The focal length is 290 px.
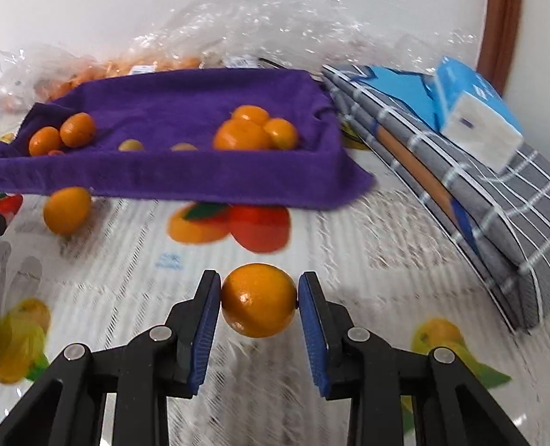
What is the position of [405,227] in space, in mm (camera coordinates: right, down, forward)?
(95, 5, 196)

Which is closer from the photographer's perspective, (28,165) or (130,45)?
(28,165)

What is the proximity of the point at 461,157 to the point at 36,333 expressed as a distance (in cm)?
33.2

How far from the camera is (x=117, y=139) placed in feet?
0.85

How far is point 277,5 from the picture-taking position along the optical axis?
14.32 inches

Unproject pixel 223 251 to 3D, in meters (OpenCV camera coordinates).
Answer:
(-0.032, 0.018, 0.177)

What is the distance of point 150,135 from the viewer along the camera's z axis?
0.27m

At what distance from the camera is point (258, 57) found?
1.157 ft

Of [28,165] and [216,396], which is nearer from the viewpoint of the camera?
[216,396]

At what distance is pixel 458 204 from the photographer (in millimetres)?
174

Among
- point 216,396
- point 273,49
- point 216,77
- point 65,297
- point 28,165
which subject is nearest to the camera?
point 216,396

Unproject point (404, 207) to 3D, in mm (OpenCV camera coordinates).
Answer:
(101, -11, 209)

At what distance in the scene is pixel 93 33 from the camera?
379 mm

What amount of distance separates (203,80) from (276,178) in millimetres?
227

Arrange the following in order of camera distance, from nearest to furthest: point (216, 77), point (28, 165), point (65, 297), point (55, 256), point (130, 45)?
point (65, 297) → point (55, 256) → point (28, 165) → point (216, 77) → point (130, 45)

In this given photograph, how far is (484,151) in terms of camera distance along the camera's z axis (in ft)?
0.76

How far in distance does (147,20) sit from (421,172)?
0.50 meters

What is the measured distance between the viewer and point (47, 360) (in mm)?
109

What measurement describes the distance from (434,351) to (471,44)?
2.044 feet

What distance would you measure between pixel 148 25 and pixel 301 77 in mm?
314

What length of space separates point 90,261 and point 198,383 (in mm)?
139

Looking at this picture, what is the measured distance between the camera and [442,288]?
0.529 ft

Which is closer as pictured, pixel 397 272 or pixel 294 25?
pixel 397 272
